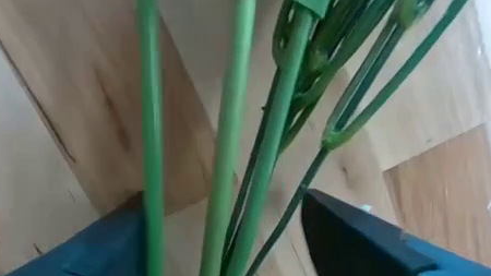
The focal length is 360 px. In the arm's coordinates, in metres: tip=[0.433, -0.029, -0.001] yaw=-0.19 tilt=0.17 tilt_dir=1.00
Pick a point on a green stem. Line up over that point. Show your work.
Green stem: pixel (304, 19)
Where the gripper would land: (234, 204)
Gap right in the picture ≈ 0.010 m
Gap up in the picture ≈ 0.051 m
Picture right, in the arm's axes = (cos(yaw), sin(yaw)) = (cos(-0.19), sin(-0.19)) = (0.982, -0.189)
Picture up, in the arm's axes = (-sin(yaw), cos(yaw)) = (0.189, 0.982)
Move = gap right × picture right + gap up × picture up = 0.010 × (0.982, -0.189) + 0.051 × (0.189, 0.982) = (0.019, 0.048) m
Goal = tip + move = (0.433, -0.029) + (0.019, 0.048) = (0.452, 0.019) m
Length of the move = √(0.019² + 0.048²) = 0.052 m
Lined up before the move (within 0.02 m)? 0.052 ≥ 0.02, so no
